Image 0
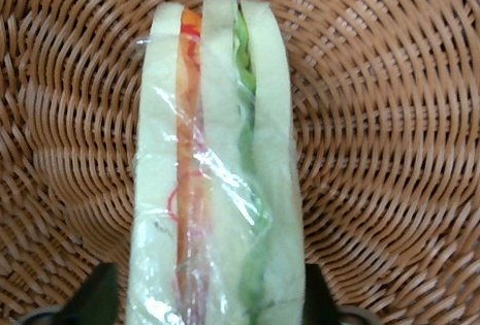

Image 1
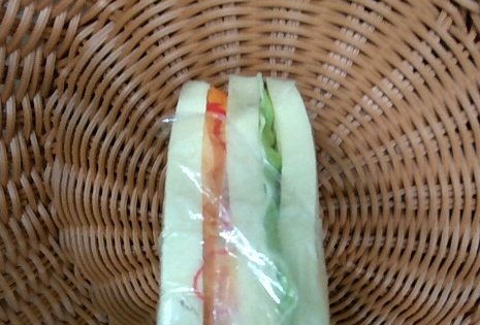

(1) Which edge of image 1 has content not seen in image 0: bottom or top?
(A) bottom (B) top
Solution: (B) top
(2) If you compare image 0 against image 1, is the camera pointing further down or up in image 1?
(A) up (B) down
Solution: (A) up
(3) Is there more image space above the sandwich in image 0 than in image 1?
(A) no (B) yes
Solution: (A) no
